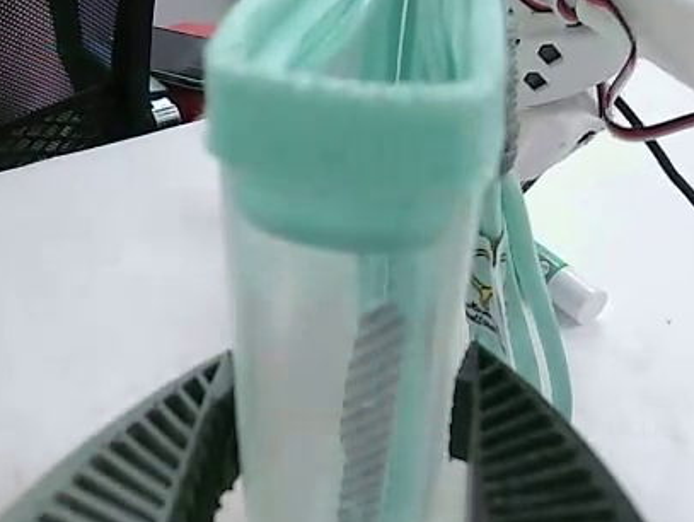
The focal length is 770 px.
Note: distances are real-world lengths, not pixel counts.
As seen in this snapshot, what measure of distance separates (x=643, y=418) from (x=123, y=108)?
1.767 ft

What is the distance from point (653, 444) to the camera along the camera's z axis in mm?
321

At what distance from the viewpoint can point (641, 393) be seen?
343mm

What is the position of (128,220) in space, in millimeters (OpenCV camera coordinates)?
(-124, -23, 428)

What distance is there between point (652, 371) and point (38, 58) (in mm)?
519

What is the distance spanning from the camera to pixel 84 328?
35.9cm

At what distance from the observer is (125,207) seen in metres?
0.438

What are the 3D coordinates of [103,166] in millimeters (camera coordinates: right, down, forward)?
(-154, -60, 476)

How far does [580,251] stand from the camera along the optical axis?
42.2 cm

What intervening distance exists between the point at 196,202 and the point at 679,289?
0.261 m

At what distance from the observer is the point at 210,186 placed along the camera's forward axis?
1.505 ft

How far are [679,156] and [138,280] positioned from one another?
1.151ft

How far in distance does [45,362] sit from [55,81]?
38.4cm

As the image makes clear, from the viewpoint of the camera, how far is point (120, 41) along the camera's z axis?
65.5 centimetres

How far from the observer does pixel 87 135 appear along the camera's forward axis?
69.2 centimetres

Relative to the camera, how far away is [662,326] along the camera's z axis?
37.7 centimetres

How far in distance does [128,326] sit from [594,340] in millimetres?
217

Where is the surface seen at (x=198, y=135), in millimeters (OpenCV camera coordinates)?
(-99, -84, 507)
